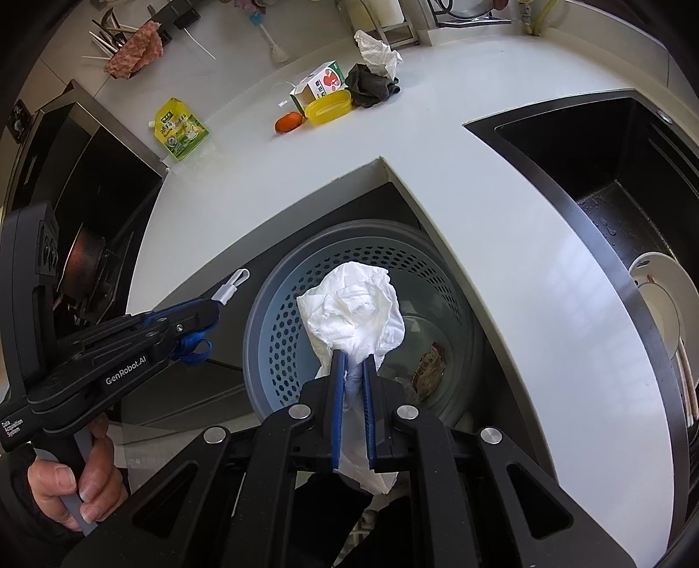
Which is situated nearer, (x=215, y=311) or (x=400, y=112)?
(x=215, y=311)

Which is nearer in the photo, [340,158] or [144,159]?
[340,158]

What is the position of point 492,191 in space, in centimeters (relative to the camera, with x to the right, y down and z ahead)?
(11.0, -8.3, 17.7)

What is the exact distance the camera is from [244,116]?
500mm

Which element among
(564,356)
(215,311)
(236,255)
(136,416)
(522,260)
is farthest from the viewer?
(136,416)

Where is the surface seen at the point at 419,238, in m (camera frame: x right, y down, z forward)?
(0.067, -0.058, 0.254)

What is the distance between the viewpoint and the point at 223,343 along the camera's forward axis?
0.484 metres

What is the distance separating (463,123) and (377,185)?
0.119 metres

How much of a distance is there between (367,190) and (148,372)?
258mm

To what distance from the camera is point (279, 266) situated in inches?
12.65

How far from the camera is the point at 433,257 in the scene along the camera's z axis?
0.249m

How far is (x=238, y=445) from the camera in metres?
0.067

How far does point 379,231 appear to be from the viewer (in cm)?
28.6

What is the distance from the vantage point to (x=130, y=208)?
0.607 metres

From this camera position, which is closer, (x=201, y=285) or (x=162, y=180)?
(x=201, y=285)

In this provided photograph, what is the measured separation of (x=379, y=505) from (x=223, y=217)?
2.918 ft

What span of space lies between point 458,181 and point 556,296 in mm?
119

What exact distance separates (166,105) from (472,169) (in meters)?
0.806

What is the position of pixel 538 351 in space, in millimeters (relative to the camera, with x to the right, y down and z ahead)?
(109, 31, 126)

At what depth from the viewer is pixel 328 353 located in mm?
124

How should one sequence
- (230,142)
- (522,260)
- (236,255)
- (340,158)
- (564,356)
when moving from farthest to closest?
(230,142), (236,255), (340,158), (522,260), (564,356)

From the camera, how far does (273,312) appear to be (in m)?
0.338

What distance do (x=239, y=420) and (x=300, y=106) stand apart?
1141 mm
